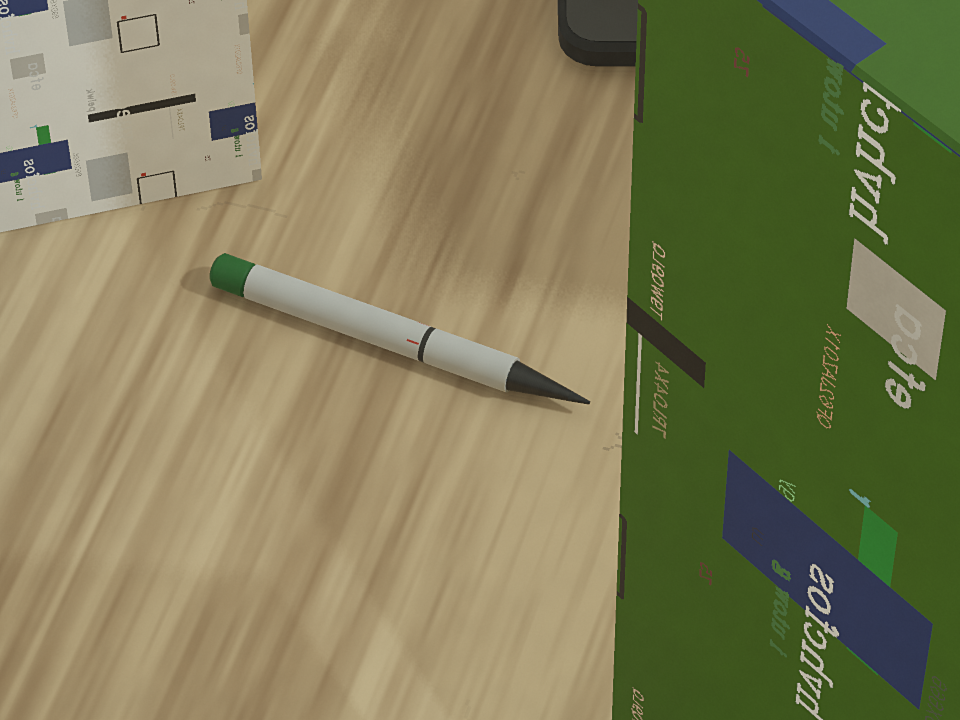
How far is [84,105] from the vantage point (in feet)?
2.597

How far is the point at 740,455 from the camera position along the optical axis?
53.6cm

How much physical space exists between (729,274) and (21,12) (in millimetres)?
297

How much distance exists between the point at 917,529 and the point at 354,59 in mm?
371

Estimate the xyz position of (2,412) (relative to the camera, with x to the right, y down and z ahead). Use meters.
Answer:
(-0.107, 0.012, 0.784)

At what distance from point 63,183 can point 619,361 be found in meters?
0.135

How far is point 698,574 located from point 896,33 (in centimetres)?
13.7

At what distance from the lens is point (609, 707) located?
0.733m

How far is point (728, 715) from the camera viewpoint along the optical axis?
590 mm

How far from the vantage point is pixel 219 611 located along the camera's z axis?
2.457ft

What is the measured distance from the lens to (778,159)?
0.481m

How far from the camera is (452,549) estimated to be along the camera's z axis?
29.87 inches

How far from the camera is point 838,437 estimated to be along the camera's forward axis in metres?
0.510

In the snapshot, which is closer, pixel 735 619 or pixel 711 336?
pixel 711 336

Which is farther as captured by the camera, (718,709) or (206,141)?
(206,141)

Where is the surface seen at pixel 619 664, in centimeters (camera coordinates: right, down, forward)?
(2.4, 5.3, 61.3)

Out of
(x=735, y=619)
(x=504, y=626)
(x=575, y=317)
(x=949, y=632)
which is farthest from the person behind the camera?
(x=575, y=317)

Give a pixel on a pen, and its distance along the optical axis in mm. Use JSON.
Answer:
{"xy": [383, 328], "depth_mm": 788}
